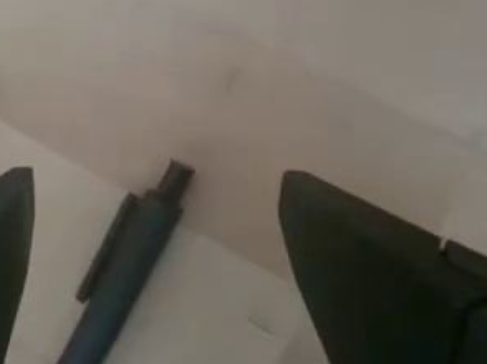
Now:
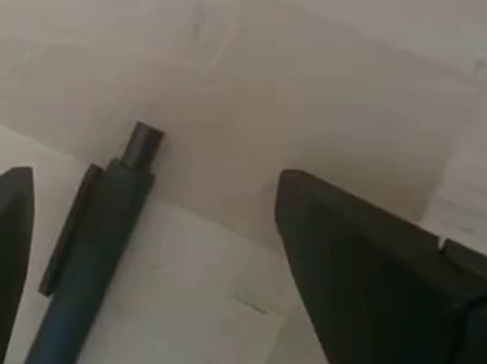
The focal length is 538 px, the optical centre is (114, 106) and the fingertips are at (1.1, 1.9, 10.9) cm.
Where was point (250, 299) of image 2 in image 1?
[260, 321]
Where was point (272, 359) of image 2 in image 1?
out of view
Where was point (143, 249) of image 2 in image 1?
[169, 272]
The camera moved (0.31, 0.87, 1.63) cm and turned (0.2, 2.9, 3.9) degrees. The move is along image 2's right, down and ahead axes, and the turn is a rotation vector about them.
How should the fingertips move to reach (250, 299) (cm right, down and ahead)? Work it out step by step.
Same point in image 1: (260, 321)
Lens distortion: small
Without the rotation = (260, 321) rotated by (-0.2, -2.9, -3.9) degrees = (245, 311)
Shift in y = 311 − 299 = 12 px
Pixels from centre = 311 − 106 = 205 px
Depth = (focal length × move down − pixels from centre × move ahead) ÷ shift = (538 × 0.87 − 205 × 1.63) ÷ 12 = (468.06 − 334.15) ÷ 12 = 133.91 ÷ 12 = 11.2 cm
Right of the camera = (x − centre x) × depth ÷ focal length = (250 − 114) × 11.2 ÷ 538 = 2.8 cm
Down from the camera = (y − centre y) × depth ÷ focal length = (299 − 106) × 11.2 ÷ 538 = 4.0 cm
From the fingertips = (right, down, depth) − fingertips = (2.8, 4.0, 11.2) − (1.1, 1.9, 10.9) = (1.7, 2.1, 0.3) cm
Between the fingers? no
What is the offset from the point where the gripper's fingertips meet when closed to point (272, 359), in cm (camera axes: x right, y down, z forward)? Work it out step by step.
Same point in image 1: out of view, so can't triangulate
Depth by eye ≈ 10.2 cm
Right of the camera = (x − centre x) × depth ÷ focal length = (272 − 114) × 10.2 ÷ 538 = 3.0 cm
Down from the camera = (y − centre y) × depth ÷ focal length = (359 − 106) × 10.2 ÷ 538 = 4.8 cm
From the fingertips = (right, down, depth) − fingertips = (3.0, 4.8, 10.2) − (1.1, 1.9, 10.9) = (1.9, 2.9, -0.7) cm
Between the fingers? no
